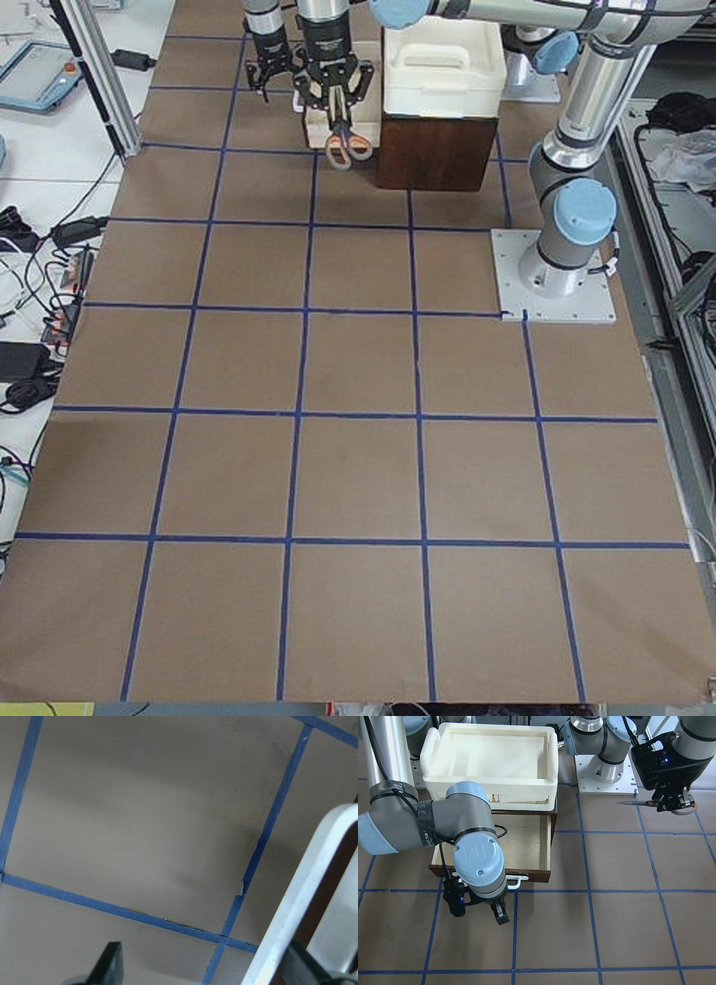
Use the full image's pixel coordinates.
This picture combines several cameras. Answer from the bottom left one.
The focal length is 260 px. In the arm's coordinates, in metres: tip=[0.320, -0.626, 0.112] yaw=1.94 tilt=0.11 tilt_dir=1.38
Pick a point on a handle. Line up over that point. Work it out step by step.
Handle: at (301, 901)
Spot straight below the gripper: (181, 889)
Offset right in the image ≈ 0.052 m
Offset up in the image ≈ 0.035 m (as if seen from straight overhead; perspective puts the point's pixel below the landing spot)
Image right, in the arm's axes = (cos(yaw), sin(yaw)) = (cos(1.94), sin(1.94)) = (-0.361, 0.933)
Image up, in the arm's axes = (-sin(yaw), cos(yaw)) = (-0.933, -0.361)
Move = offset right * image right + offset up * image up = 0.052 * (-0.361, 0.933) + 0.035 * (-0.933, -0.361) = (-0.051, 0.036) m
Goal = tip + move = (0.320, -0.626) + (-0.051, 0.036) = (0.269, -0.590) m
Distance to move = sqrt((-0.051)^2 + 0.036^2) = 0.062 m
Already lined up (within 0.02 m)? 0.062 >= 0.02, so no
